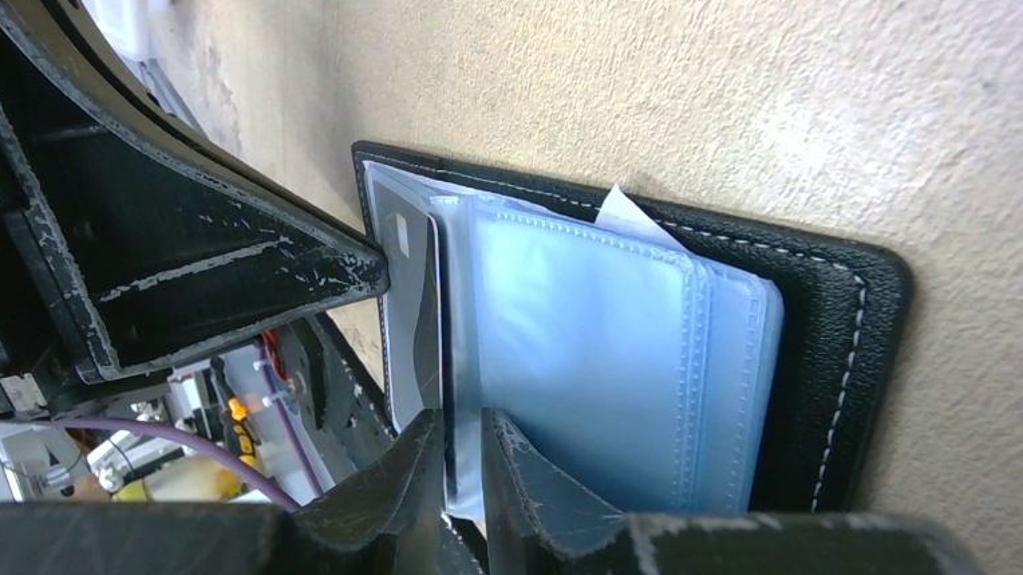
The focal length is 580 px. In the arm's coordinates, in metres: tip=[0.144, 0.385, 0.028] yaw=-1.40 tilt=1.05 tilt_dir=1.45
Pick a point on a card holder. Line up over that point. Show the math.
Card holder: at (844, 279)
Spot straight below the gripper: (471, 418)
Gap right in the image: about 0.068 m
Gap up in the image: about 0.069 m
Image right, in the arm's axes = (cos(yaw), sin(yaw)) = (cos(-1.40), sin(-1.40)) = (0.170, -0.985)
Image up, in the arm's axes = (-sin(yaw), cos(yaw)) = (0.985, 0.170)
Move = gap right * image right + gap up * image up = 0.068 * (0.170, -0.985) + 0.069 * (0.985, 0.170) = (0.080, -0.055) m
New position = tip + move = (0.144, 0.385) + (0.080, -0.055) = (0.224, 0.330) m
Length of the move = sqrt(0.080^2 + (-0.055)^2) = 0.097 m
Already lined up (within 0.02 m)? 0.097 >= 0.02, so no
